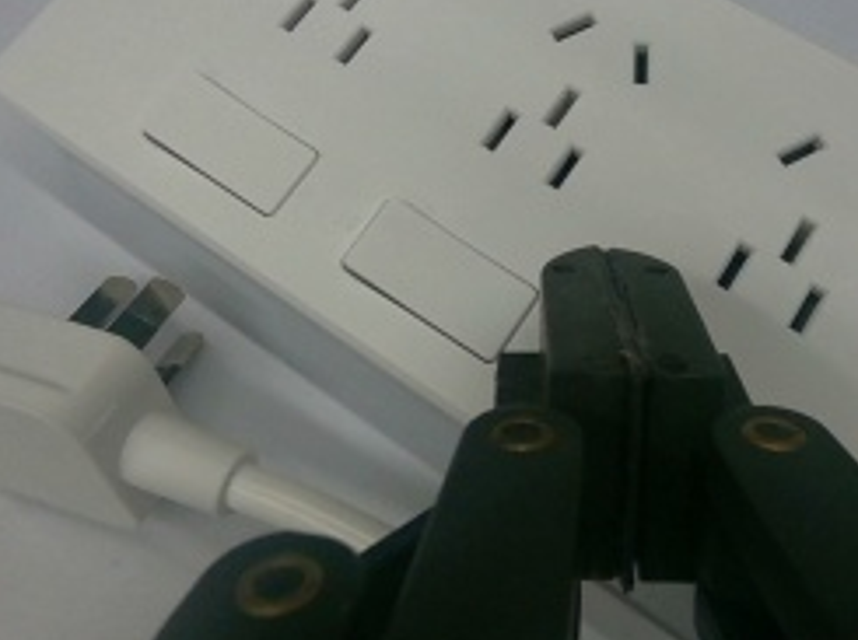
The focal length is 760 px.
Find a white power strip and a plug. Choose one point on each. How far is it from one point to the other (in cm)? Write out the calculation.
White power strip: pixel (397, 85), depth ≈ 13.1 cm
Plug: pixel (36, 389), depth ≈ 10.6 cm
Difference in the image plane ≈ 6.7 cm
Depth difference = 13.1 − 10.6 = 2.5 cm
Distance = √(difference in the image plane² + depth difference²) = √(6.7² + 2.5²) = 7.2 cm
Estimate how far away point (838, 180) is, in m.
0.120
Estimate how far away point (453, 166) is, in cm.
12.5
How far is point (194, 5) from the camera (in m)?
0.139
